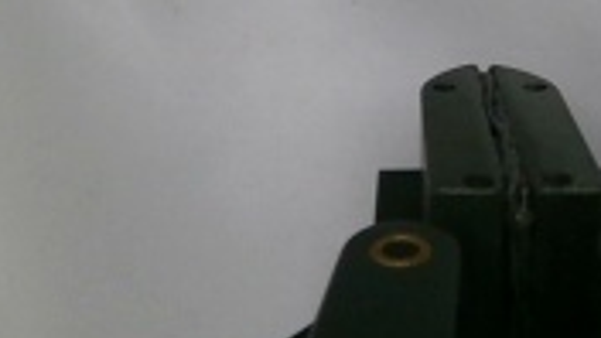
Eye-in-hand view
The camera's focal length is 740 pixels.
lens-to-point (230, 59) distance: 0.134 m
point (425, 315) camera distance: 0.060 m
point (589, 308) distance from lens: 0.071 m
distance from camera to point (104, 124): 0.139 m
